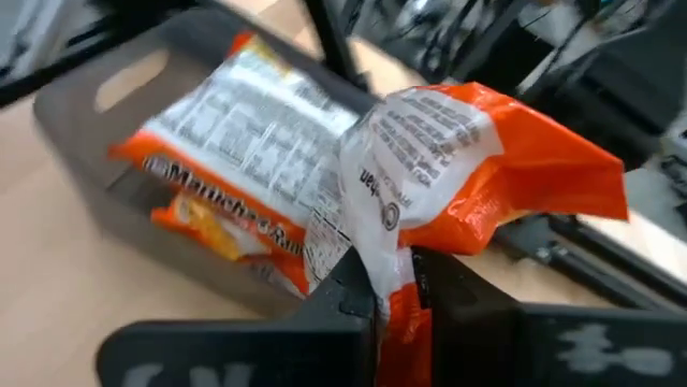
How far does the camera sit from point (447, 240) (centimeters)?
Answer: 7.9
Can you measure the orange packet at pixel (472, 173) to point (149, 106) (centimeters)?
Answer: 24.3
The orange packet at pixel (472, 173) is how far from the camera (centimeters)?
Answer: 8.0
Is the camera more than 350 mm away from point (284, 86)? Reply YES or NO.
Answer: NO.
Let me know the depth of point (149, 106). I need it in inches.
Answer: 9.7
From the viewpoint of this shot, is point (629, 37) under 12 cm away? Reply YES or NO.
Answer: NO.
